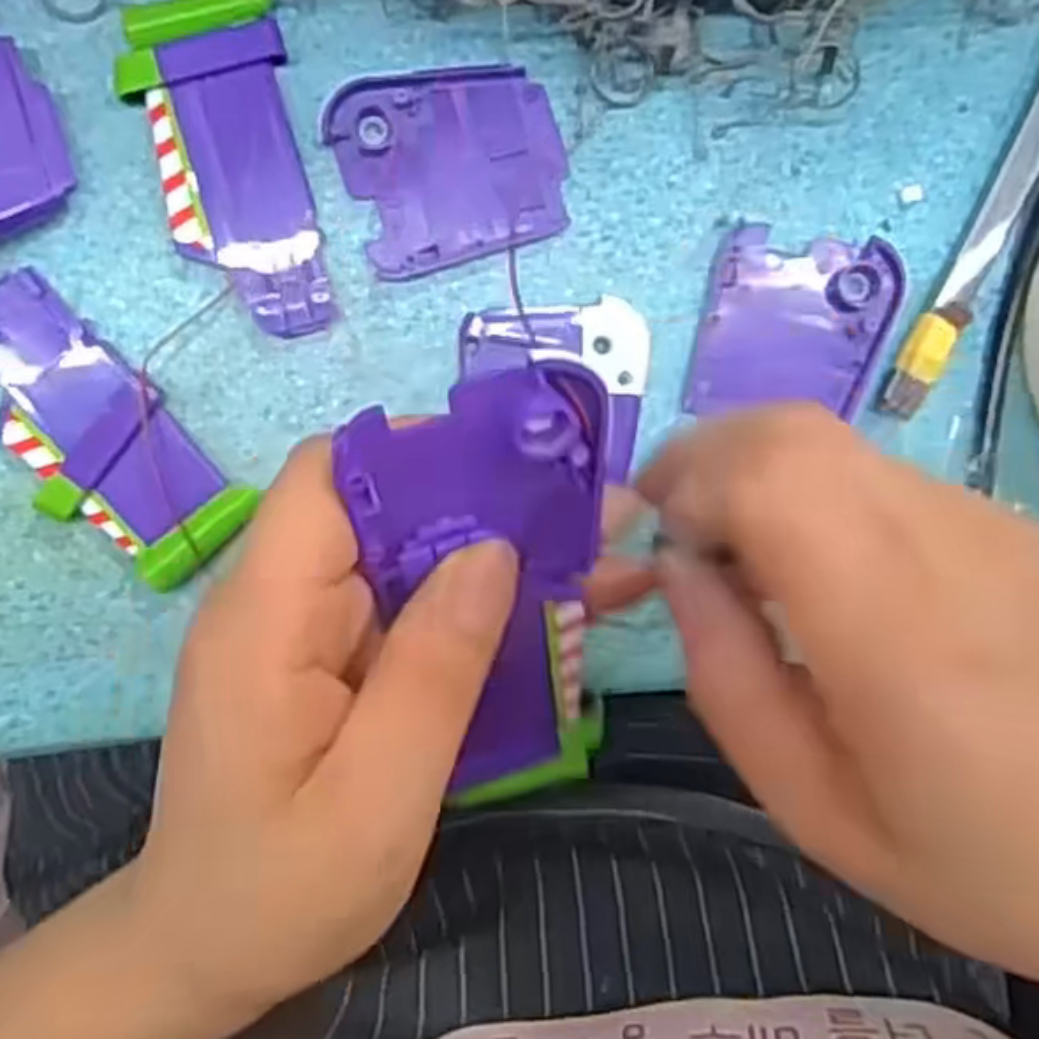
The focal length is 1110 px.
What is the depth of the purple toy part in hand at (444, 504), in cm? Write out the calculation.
Edges: (470, 378), (470, 804)
True size ≈ 9.2 cm
Size in the image = 804 - 378 = 426 px
Depth = focal length · true size / size in the image = 1110 · 9.2 / 426 = 24.0 cm
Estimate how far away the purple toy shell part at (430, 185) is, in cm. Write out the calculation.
Edges: (346, 190), (557, 126)
True size ≈ 6.1 cm
Size in the image = √((557 - 346)² + (190 - 126)²) = 220 px
Depth = focal length · true size / size in the image = 1110 · 6.1 / 220 = 30.8 cm
